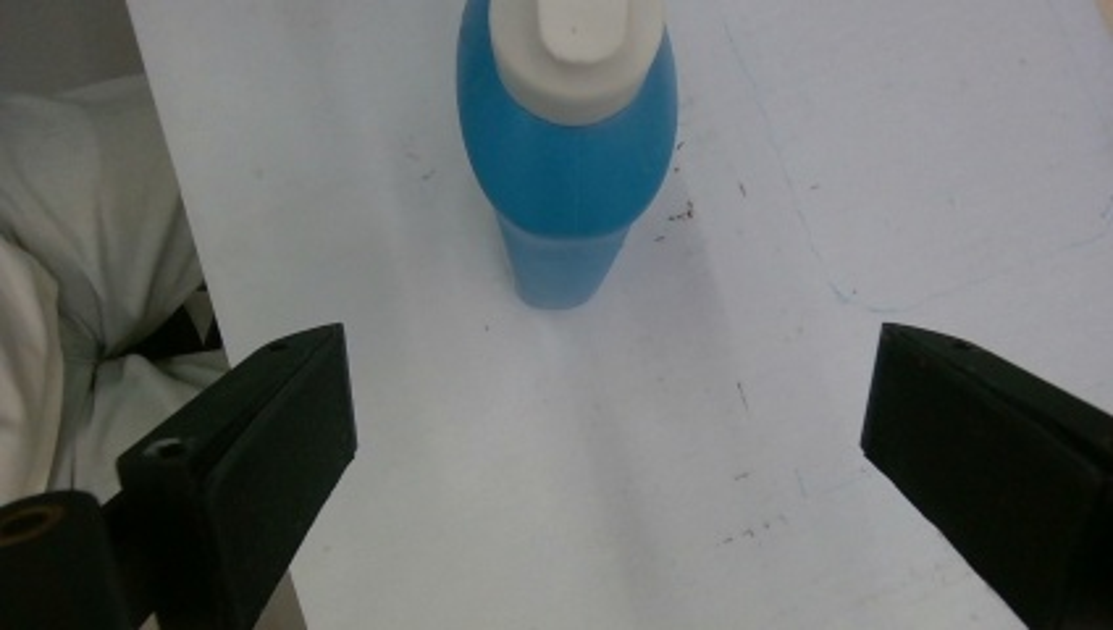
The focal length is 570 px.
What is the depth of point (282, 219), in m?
0.289
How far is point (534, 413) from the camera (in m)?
0.285
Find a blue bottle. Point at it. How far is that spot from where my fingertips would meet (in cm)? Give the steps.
Where the fingertips would meet: pixel (601, 347), depth ≈ 11.2 cm
Blue bottle: pixel (565, 72), depth ≈ 10.1 cm
Ahead = object depth - fingertip depth = 10.1 - 11.2 = -1.1 cm
Right of the fingertips ≈ -0.7 cm
Down from the fingertips ≈ -5.0 cm
Total distance = sqrt(ahead^2 + right^2 + down^2) = sqrt((-1.1)^2 + (-0.7)^2 + (-5.0)^2) = 5.2 cm
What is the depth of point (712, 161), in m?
0.301
